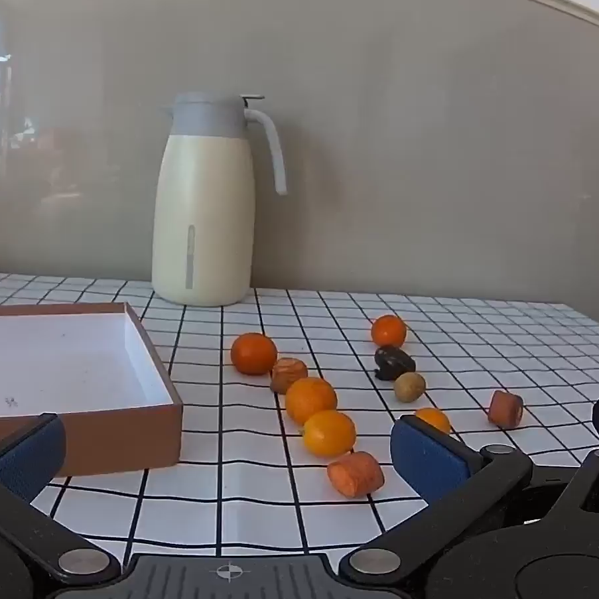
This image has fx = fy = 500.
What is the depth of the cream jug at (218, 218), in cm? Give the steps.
Physical size ≈ 27.0 cm
Endpoints: (212, 306), (229, 94)
Apparent size = √((229 − 212)² + (306 − 94)²) = 213 px
Depth = focal length × physical size ÷ apparent size = 500 × 27.0 ÷ 213 = 63.4 cm
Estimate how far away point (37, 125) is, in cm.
70.6
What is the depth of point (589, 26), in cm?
64.3
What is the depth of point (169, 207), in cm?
61.4
